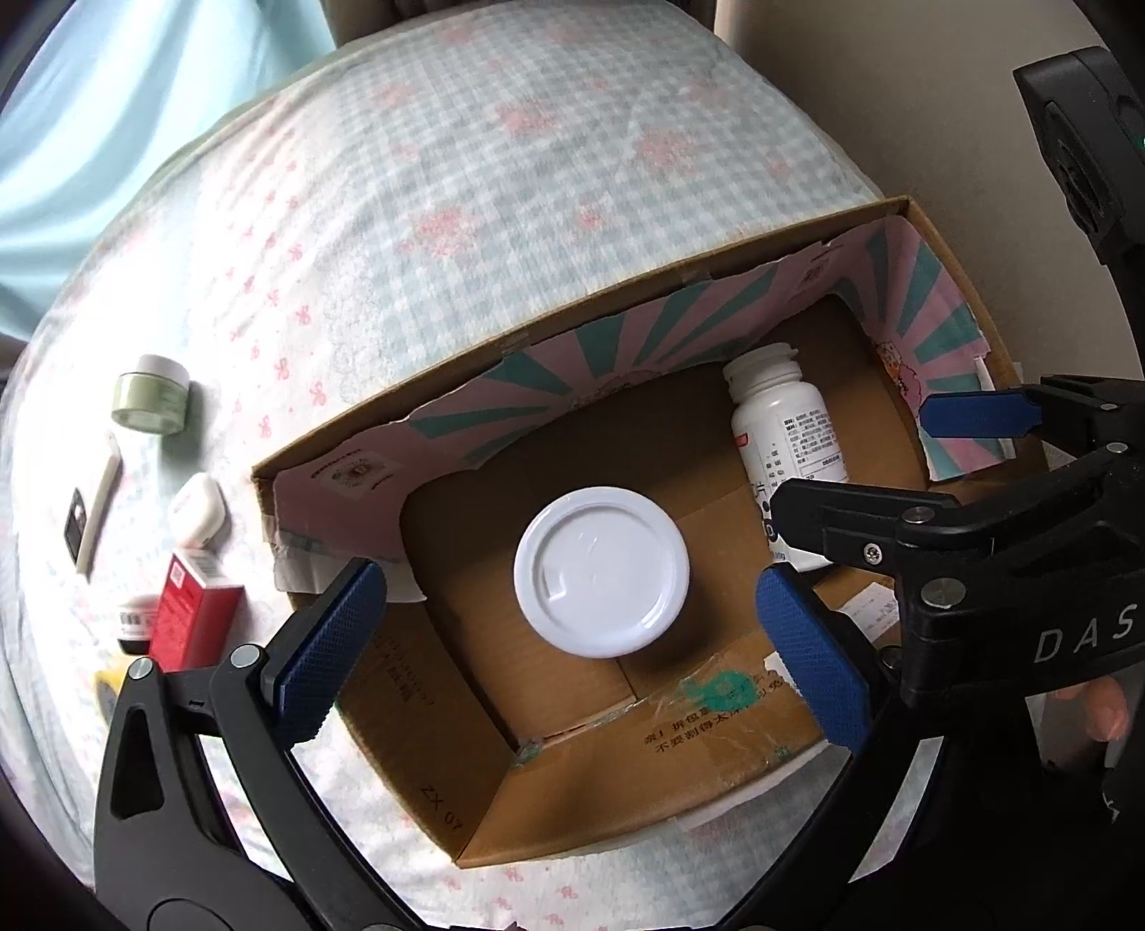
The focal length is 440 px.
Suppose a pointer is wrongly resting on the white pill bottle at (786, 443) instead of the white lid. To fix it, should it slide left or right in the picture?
left
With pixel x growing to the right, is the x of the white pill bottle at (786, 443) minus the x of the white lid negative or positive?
positive
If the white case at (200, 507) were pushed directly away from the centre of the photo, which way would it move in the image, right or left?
left
